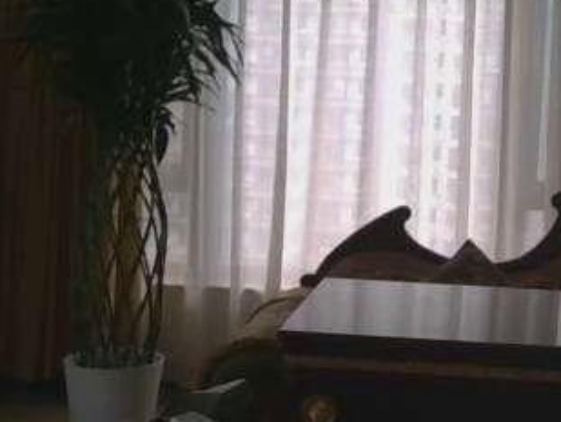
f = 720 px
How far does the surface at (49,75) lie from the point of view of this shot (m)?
About 2.37 m.
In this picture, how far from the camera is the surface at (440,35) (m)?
Somewhere near 2.96 m.
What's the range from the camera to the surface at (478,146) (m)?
It's roughly 2.95 m from the lens.
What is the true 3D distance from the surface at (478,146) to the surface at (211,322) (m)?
Straight line: 1.39 m.
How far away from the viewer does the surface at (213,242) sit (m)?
3.18 m, roughly.
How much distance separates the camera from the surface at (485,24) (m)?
That's 2.93 m.
